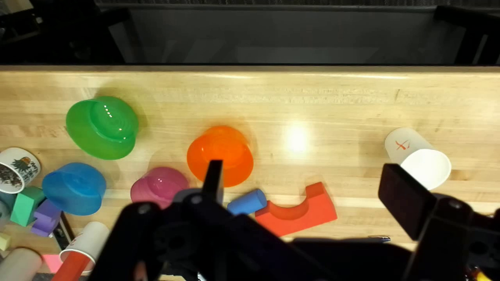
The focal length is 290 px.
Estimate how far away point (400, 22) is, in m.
1.299
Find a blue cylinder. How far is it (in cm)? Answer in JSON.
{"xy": [247, 201], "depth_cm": 56.9}
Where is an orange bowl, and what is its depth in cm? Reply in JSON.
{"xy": [222, 144], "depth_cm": 53.4}
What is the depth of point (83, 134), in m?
0.514
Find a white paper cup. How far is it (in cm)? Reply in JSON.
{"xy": [404, 144], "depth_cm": 45.3}
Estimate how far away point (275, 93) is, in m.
0.480
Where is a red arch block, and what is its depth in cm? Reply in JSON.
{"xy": [318, 212], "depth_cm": 56.2}
